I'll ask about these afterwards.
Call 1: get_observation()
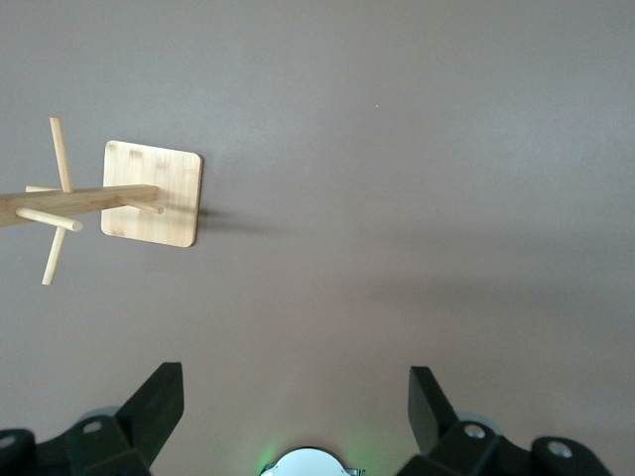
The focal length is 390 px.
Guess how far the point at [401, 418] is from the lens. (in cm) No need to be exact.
About 71 cm.
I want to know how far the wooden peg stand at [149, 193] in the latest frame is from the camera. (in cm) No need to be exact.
About 61 cm.
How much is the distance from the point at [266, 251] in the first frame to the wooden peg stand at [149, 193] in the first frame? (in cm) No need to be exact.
About 21 cm.
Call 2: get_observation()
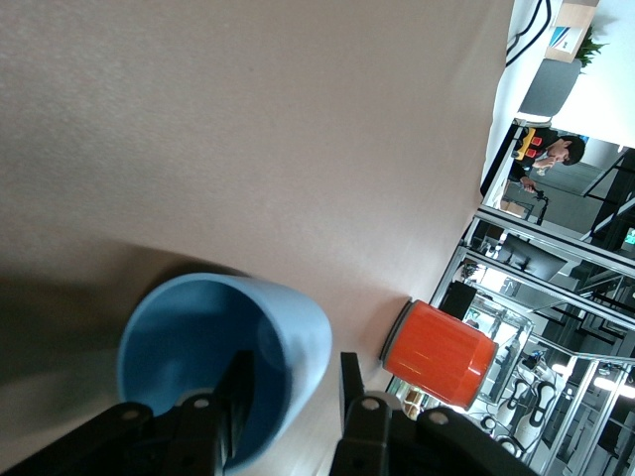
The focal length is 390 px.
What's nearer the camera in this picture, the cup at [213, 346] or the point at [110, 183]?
The point at [110, 183].
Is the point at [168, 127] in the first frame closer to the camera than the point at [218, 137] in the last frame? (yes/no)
No.
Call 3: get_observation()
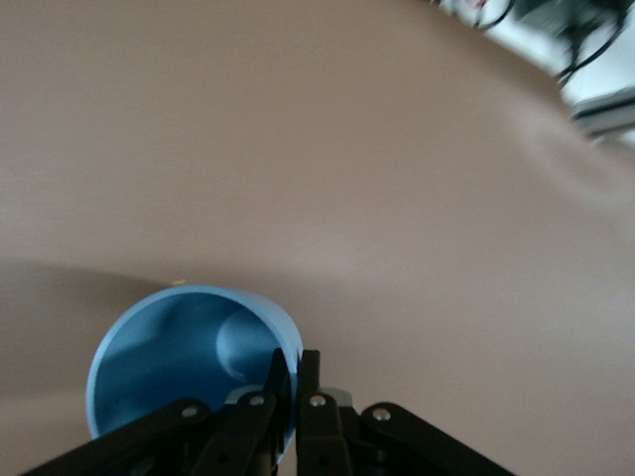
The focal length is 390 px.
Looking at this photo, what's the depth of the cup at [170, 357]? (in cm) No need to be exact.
About 18 cm.
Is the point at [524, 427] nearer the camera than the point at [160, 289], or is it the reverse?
The point at [160, 289].
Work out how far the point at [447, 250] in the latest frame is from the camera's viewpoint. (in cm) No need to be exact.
About 39 cm.
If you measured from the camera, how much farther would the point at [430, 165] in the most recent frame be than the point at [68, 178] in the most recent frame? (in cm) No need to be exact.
About 14 cm.
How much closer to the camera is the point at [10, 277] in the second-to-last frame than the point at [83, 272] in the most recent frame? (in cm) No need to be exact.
12 cm.
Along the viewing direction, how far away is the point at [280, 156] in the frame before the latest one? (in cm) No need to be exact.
About 21 cm.
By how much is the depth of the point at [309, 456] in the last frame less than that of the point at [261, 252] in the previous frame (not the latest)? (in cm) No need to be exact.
14 cm.
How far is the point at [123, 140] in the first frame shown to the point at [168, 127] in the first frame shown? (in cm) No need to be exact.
About 8 cm.
